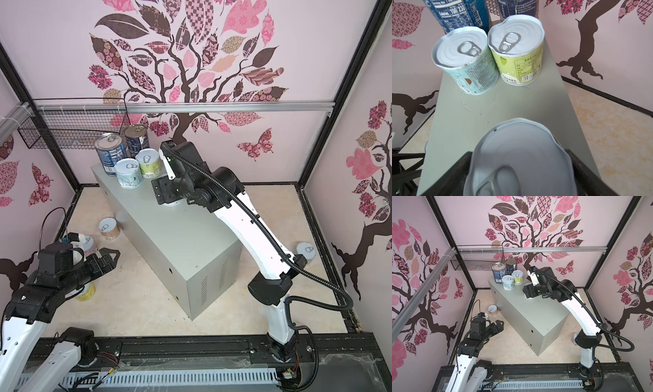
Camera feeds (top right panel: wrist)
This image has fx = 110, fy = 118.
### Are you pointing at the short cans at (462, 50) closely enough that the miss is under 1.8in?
No

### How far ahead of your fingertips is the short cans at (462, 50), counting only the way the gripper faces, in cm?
9.0

